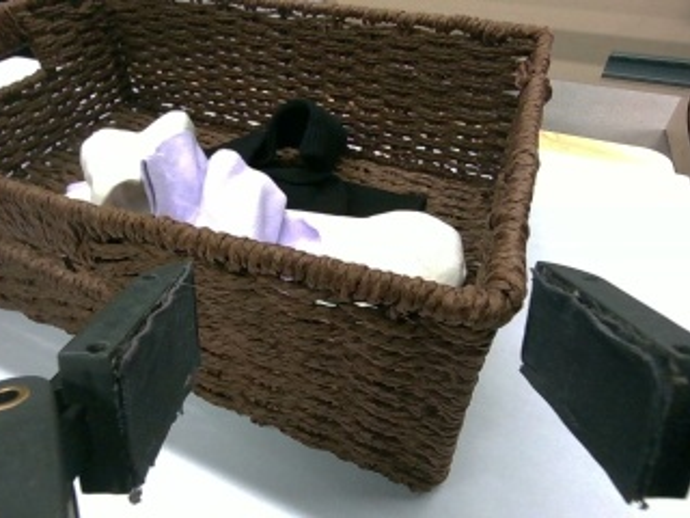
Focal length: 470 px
### Who's farther from the camera here, point (264, 480) or point (514, 108)?
point (514, 108)

### Would point (434, 296) be more than 23 cm from the camera in this shot? Return a boolean.
false

### Compare point (296, 393) with point (576, 206): which one is closer to the camera?
point (296, 393)

### Determine the distance from point (296, 393) to point (576, 206). Use cm. Roughly is fine.
27 cm

### Less than 21 cm between the lens and point (475, 201)? Return a boolean.
false

### What's the depth of point (494, 130) in this frame (cm)? Roughly is fine.
34 cm

### how far away is point (475, 201) from point (494, 130)
Use cm. Roughly is fine.
5 cm

